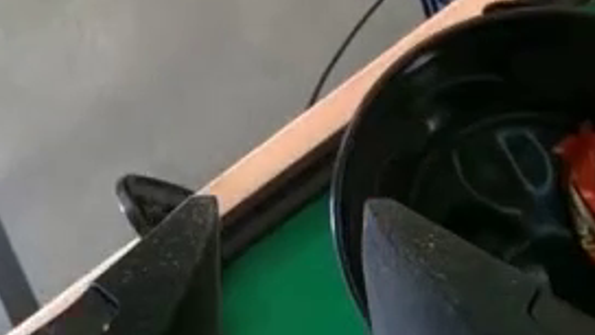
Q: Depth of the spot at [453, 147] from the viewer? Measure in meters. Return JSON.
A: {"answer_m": 0.37}
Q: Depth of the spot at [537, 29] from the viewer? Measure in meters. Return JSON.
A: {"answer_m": 0.27}
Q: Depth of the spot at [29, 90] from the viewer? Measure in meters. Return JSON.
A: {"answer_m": 1.41}
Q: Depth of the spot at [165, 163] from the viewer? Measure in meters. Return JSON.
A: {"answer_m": 1.31}
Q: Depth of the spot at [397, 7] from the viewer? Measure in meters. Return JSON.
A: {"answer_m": 1.23}
